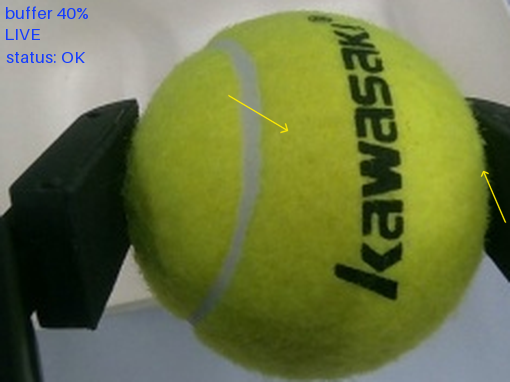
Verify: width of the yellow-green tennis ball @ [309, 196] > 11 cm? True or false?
False.
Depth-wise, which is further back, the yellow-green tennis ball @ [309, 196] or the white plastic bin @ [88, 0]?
The white plastic bin.
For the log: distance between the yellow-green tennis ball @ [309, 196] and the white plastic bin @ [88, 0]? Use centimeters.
Around 24.8 cm.
